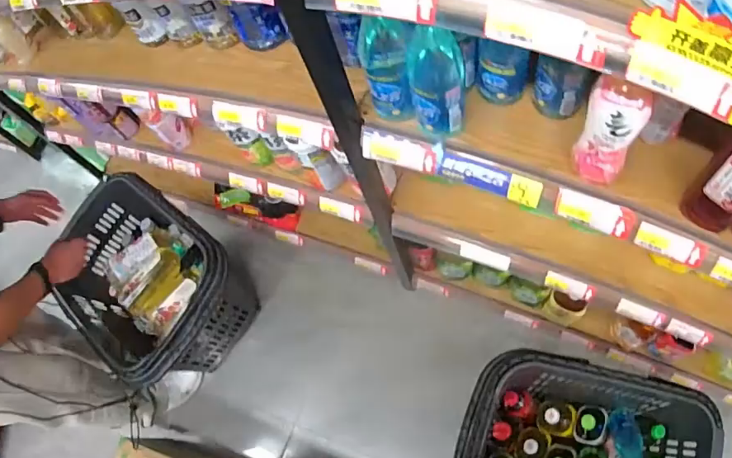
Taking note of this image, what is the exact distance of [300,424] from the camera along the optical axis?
4.455 ft

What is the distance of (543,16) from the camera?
0.368 m

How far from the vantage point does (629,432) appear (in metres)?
0.935

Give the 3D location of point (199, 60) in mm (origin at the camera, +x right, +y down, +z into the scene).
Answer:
(-291, -301, 823)

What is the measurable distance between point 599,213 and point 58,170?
208.0 centimetres

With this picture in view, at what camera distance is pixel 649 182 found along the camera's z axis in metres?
0.592

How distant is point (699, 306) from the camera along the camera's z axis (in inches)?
31.50

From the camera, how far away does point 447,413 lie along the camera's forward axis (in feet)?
4.223

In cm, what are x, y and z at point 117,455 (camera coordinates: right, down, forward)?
(-69.9, 58.5, 117.1)

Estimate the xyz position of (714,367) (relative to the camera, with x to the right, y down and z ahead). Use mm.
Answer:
(904, 325, 1057)

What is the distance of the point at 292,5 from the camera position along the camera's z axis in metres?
0.466

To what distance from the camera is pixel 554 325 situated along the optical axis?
120.6 cm

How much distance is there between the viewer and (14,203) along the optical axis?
1.006 metres
